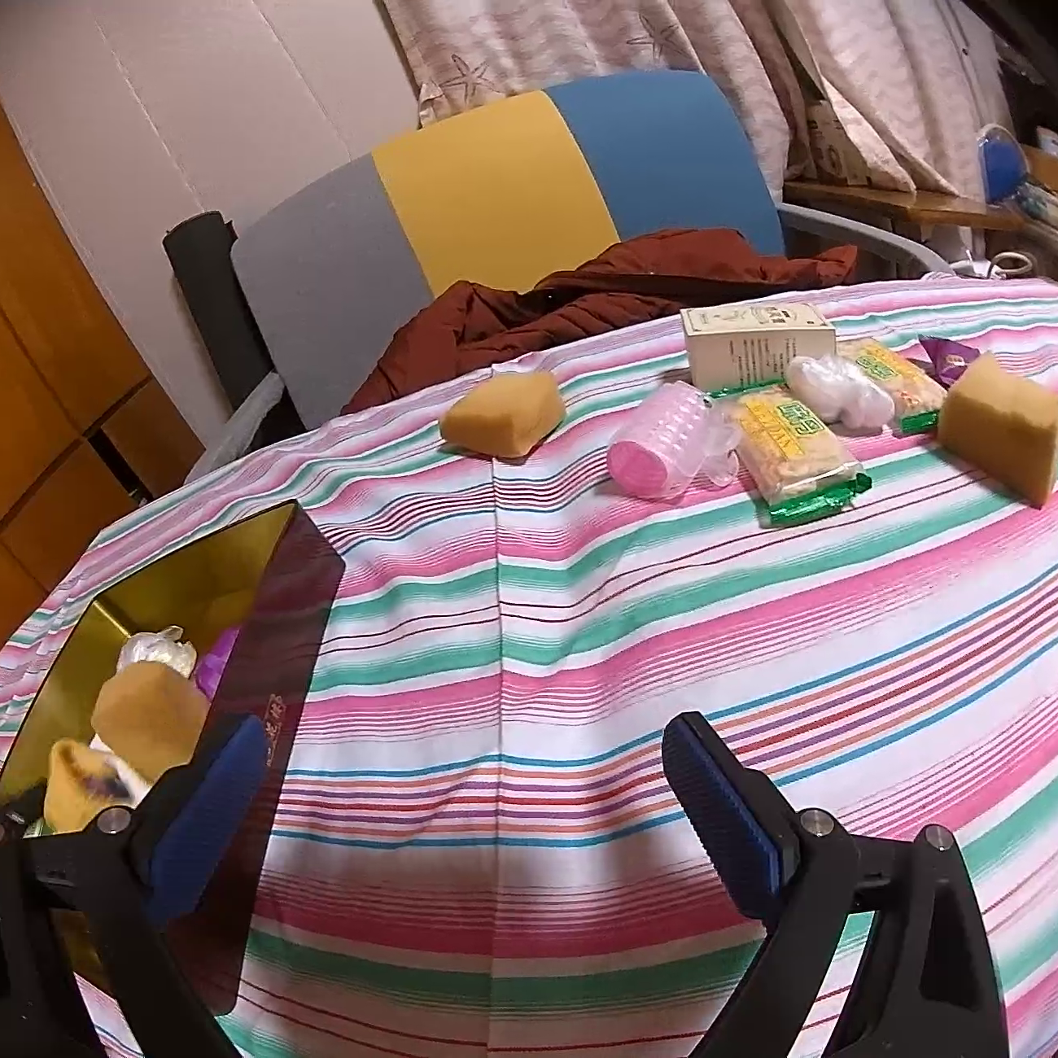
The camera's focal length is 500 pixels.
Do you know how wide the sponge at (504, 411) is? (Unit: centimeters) 7.8
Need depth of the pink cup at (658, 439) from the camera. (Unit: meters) 0.213
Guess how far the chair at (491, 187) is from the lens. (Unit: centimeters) 73.1
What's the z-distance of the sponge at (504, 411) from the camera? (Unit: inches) 11.5
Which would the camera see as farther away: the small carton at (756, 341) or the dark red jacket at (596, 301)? dark red jacket
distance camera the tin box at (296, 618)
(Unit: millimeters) 247
